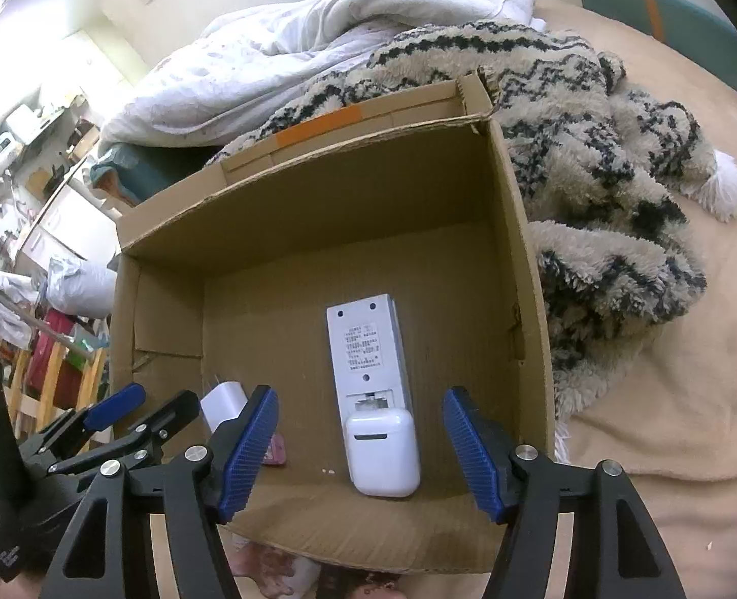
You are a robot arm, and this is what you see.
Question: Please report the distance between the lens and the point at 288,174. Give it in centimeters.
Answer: 14.7 cm

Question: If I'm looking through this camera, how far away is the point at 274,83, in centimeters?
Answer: 40.9 cm

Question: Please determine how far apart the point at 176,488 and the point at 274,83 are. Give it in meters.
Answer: 0.548 m

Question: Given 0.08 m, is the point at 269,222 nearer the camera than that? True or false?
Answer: false

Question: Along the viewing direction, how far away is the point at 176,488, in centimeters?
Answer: 5.5 cm

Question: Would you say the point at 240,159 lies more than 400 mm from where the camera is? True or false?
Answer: false

